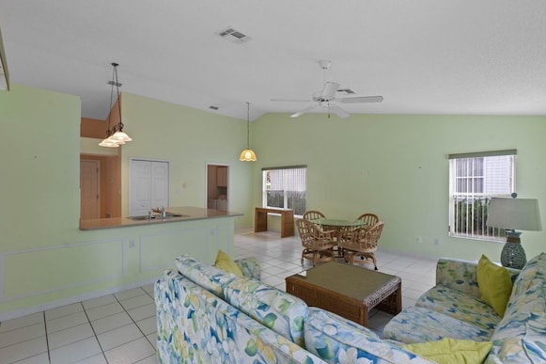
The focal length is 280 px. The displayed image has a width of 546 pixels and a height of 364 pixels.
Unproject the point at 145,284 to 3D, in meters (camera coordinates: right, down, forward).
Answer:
(-1.73, 1.39, 3.74)

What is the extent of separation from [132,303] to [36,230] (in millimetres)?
1278

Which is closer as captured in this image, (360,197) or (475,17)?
(475,17)

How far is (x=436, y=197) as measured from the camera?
5.04 metres

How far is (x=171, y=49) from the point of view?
11.4ft

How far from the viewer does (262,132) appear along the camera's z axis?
8488 mm

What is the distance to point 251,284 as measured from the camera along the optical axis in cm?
147

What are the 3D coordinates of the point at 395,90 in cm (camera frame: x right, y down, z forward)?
(170, -126, 382)

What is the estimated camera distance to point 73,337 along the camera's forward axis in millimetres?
2492

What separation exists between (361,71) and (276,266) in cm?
324

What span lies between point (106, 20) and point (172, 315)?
9.64 ft

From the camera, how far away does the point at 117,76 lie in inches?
209

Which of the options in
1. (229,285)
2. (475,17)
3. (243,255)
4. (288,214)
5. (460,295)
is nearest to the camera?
(229,285)

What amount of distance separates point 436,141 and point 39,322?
20.2ft

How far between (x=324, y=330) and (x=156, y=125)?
6.82m

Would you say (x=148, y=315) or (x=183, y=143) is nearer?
(x=148, y=315)

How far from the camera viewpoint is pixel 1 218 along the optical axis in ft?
9.20

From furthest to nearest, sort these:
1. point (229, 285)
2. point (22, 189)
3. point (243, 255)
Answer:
point (243, 255), point (22, 189), point (229, 285)

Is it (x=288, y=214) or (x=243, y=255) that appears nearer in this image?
(x=243, y=255)

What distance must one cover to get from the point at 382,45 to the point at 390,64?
0.46m

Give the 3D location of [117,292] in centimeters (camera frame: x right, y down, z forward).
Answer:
(-196, 140, 347)

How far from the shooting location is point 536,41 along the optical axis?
207 centimetres

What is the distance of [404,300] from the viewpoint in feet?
10.7
